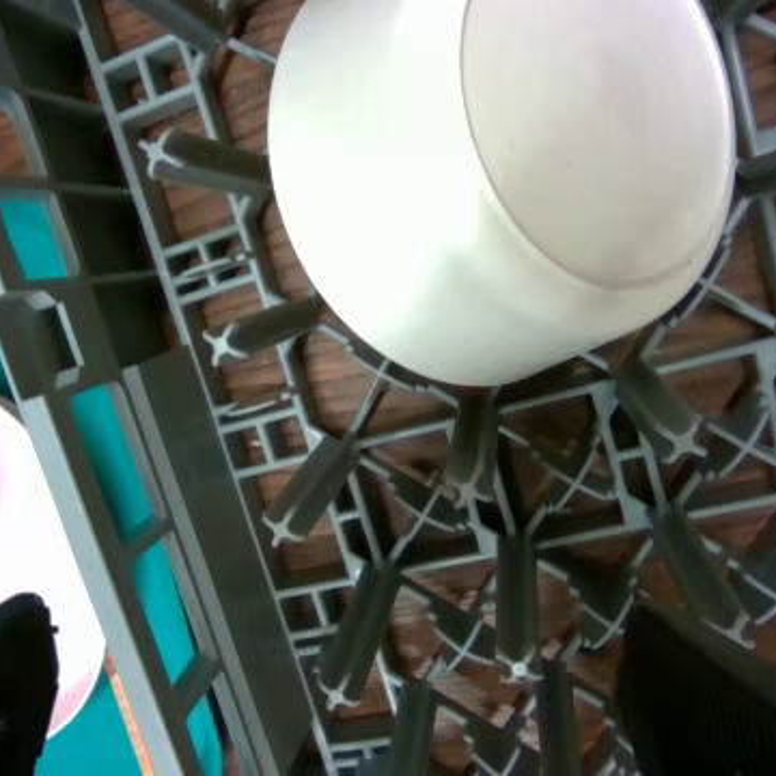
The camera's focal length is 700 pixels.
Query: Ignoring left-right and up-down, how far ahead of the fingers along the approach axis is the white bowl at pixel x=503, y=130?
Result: Roughly 3 in
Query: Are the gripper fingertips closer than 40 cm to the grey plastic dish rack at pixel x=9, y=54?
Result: Yes
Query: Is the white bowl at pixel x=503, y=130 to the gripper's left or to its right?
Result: Right
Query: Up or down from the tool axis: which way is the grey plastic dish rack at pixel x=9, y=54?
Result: Up
